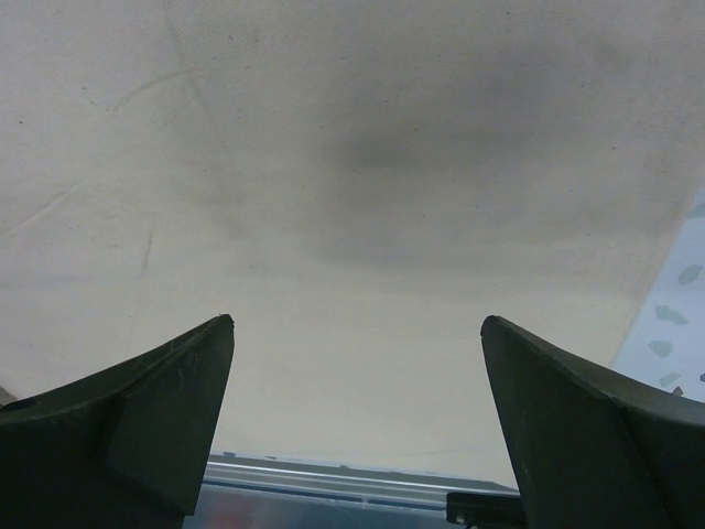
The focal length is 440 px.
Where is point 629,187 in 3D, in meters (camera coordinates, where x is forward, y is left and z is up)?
(0.143, -0.090, 0.028)

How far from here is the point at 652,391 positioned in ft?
0.267

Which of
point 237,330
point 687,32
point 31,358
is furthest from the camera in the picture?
point 31,358

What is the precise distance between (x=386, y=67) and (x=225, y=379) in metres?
0.108

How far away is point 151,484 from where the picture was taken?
9.1 cm

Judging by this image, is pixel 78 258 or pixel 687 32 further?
pixel 78 258

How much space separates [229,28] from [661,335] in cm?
21.5

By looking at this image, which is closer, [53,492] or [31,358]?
[53,492]

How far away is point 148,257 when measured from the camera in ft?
0.665

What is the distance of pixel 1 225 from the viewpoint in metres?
0.198

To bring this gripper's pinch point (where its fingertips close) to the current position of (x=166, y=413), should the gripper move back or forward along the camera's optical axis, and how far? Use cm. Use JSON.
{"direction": "back", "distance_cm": 5.2}

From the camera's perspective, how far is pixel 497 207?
15.7 centimetres

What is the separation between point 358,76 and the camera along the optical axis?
0.128m

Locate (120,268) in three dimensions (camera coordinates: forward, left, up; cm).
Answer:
(21.1, 11.8, 0.2)

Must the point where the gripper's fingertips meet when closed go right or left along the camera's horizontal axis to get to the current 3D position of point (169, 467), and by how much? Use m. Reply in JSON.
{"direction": "left", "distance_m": 0.043}

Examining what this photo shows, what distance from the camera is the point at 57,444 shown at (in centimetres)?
6.3

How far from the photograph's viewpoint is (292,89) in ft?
0.438

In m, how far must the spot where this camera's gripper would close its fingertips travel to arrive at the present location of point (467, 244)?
0.056

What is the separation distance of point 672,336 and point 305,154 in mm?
183

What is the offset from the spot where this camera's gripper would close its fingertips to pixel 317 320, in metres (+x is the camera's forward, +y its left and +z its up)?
(0.074, 0.021, -0.007)

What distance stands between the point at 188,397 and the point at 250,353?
14.9 centimetres

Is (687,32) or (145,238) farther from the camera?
(145,238)

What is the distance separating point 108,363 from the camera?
29.0 centimetres

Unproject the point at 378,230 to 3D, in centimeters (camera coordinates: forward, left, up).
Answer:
(17.2, -0.7, 1.6)

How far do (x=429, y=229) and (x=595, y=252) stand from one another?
65 mm

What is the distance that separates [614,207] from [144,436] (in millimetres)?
157

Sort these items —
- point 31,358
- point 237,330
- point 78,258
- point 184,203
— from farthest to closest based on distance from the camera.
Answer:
point 31,358
point 237,330
point 78,258
point 184,203
